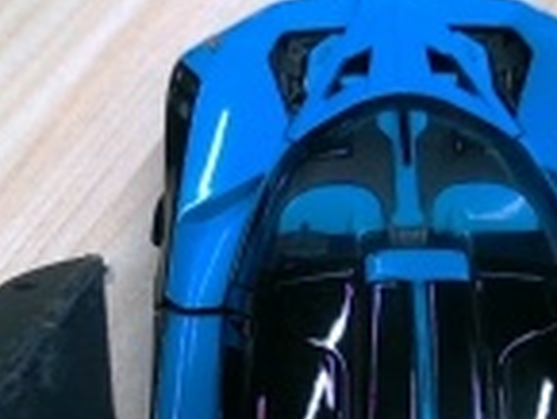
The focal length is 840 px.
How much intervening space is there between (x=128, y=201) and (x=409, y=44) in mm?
53

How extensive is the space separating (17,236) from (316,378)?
77 millimetres

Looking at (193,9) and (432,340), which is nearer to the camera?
(432,340)

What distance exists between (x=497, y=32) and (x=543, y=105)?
1.6cm

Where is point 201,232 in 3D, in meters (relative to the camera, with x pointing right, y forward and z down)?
(-0.010, 0.109, 0.003)

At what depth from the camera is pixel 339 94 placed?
0.387 ft

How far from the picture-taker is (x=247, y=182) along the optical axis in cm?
11.3

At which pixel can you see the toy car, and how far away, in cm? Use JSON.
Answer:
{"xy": [420, 294], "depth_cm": 8.0}

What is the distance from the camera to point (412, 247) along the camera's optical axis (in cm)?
8.4

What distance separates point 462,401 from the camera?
0.075 metres

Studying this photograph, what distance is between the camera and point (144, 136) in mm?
147

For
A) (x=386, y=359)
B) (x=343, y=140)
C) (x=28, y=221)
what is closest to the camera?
(x=386, y=359)

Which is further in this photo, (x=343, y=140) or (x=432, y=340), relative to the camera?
(x=343, y=140)

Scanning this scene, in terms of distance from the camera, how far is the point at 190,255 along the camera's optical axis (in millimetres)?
108

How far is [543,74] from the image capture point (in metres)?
0.117

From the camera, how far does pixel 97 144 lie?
0.482ft

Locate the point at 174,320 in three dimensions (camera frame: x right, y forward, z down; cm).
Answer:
(-1.2, 10.0, 1.3)
